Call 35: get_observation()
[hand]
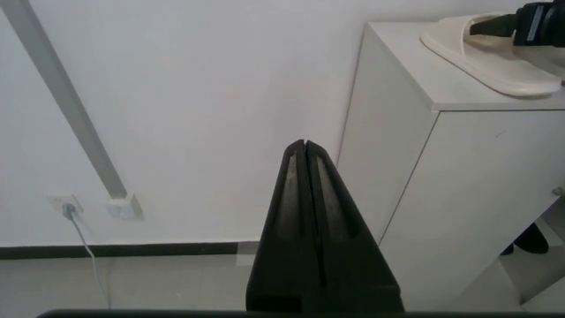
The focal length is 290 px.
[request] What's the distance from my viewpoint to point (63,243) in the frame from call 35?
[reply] 104.0 cm
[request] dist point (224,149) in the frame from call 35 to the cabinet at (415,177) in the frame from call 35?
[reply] 50.8 cm
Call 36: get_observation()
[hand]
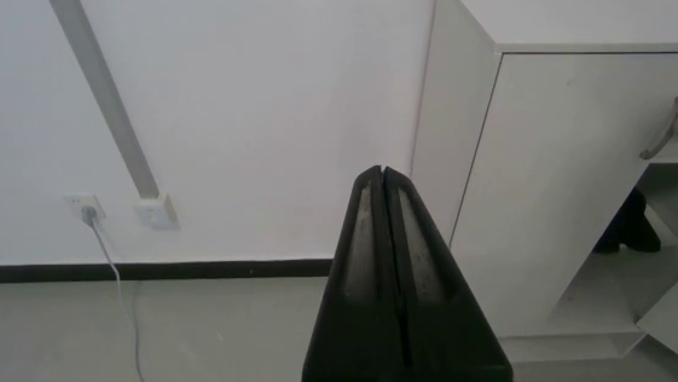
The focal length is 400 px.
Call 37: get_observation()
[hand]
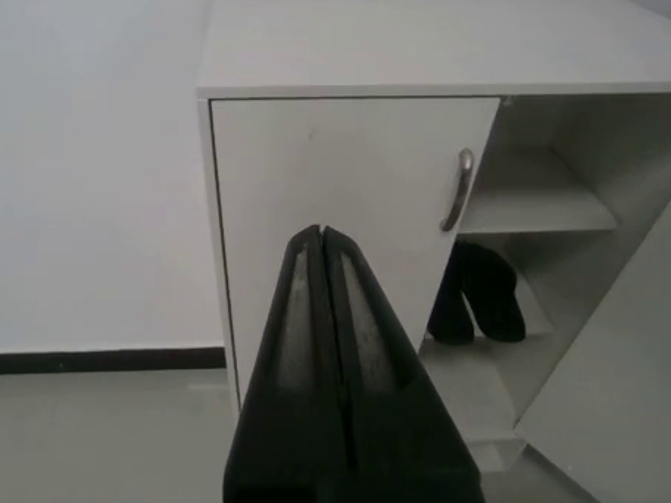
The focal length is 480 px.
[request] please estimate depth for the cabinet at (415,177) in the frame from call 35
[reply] 41.1 cm
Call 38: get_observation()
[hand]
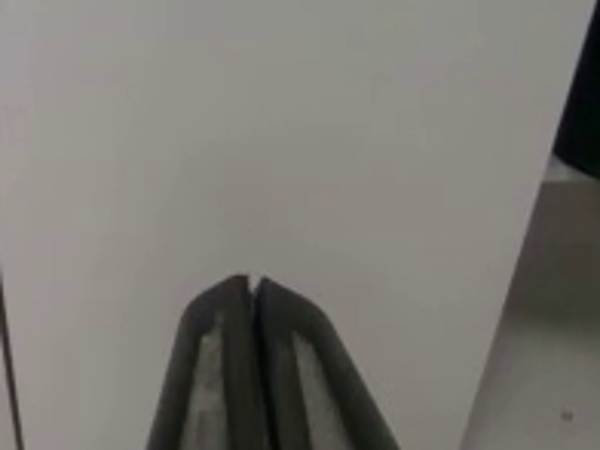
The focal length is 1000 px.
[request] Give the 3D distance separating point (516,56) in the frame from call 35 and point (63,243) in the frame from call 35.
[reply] 136.9 cm
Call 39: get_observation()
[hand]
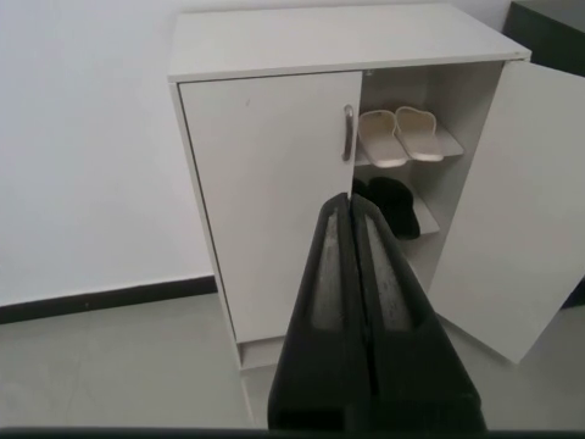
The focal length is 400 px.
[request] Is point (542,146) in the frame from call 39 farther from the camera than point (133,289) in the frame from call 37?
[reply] Nope
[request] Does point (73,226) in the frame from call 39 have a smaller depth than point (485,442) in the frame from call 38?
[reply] Nope
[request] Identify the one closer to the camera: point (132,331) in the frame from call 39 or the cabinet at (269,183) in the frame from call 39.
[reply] The cabinet at (269,183) in the frame from call 39
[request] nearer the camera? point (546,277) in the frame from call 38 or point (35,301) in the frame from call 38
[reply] Point (35,301) in the frame from call 38
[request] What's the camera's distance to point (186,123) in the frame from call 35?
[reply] 71.7 cm
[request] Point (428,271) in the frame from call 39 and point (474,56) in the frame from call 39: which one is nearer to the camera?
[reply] Point (474,56) in the frame from call 39
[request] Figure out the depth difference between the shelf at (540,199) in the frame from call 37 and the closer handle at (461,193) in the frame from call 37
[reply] 22.9 cm
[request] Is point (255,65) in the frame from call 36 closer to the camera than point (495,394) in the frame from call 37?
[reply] Yep
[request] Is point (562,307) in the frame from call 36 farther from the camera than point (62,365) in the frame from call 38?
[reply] Yep
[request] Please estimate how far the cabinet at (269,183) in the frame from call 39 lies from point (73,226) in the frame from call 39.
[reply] 67.2 cm
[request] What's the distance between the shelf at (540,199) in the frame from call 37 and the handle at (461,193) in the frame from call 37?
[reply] 28.8 cm
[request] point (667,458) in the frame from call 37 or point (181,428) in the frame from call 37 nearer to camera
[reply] Point (667,458) in the frame from call 37
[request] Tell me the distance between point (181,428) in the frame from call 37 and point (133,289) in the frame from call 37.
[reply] 35.6 cm
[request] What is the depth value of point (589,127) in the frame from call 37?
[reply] 81.5 cm
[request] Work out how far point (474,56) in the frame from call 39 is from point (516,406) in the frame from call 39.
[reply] 101.5 cm
